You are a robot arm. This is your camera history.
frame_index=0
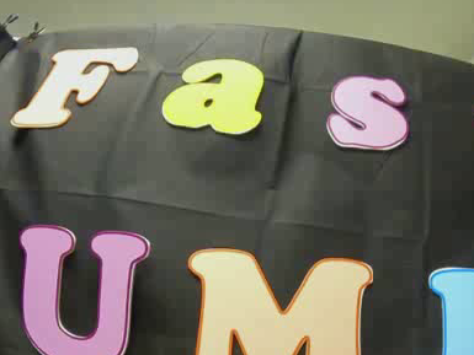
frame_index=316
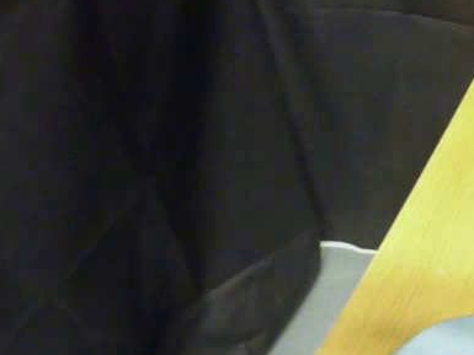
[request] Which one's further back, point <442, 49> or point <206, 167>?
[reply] Point <206, 167>
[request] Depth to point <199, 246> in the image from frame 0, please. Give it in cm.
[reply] Approximately 70.0 cm
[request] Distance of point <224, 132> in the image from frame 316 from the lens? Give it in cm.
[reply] Approximately 68.2 cm
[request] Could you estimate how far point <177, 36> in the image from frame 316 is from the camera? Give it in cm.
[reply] Approximately 51.2 cm
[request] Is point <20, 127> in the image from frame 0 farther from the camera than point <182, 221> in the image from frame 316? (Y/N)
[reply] Y
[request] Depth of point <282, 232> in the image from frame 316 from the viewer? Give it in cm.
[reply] Approximately 85.2 cm
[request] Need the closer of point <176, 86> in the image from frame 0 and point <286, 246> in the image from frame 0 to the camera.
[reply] Point <286, 246> in the image from frame 0
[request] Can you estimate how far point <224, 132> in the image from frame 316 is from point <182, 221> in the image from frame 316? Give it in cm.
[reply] Approximately 19.1 cm
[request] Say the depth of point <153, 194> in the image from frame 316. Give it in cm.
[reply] Approximately 59.1 cm
